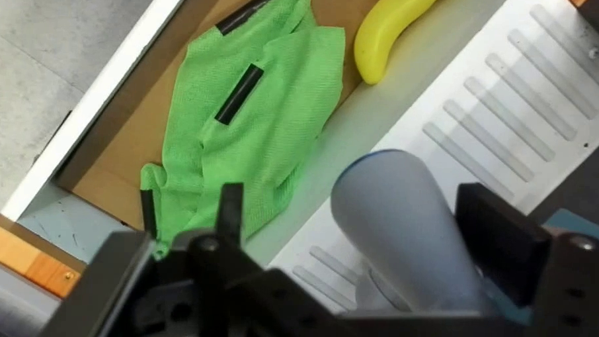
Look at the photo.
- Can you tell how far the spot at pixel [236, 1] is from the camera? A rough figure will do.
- around 351 mm
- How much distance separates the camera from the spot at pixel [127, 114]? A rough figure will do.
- around 365 mm
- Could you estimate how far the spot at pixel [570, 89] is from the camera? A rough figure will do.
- around 315 mm
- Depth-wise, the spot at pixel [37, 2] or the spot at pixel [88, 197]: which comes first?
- the spot at pixel [88, 197]
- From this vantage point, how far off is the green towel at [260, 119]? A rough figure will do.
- around 352 mm
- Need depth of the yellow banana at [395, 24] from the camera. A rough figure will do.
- around 360 mm
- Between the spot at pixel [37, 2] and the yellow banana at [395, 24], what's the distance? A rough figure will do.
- around 684 mm
